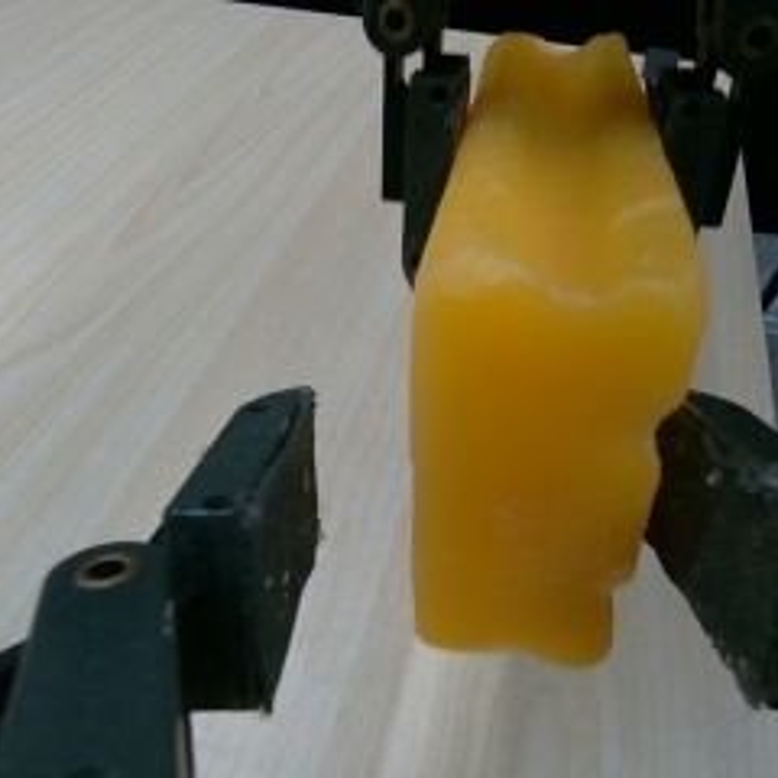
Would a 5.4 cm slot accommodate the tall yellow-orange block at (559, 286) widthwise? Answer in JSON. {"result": true}
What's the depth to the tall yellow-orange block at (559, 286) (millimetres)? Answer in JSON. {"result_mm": 72}
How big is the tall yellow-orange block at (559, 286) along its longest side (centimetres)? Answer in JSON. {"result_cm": 8.6}
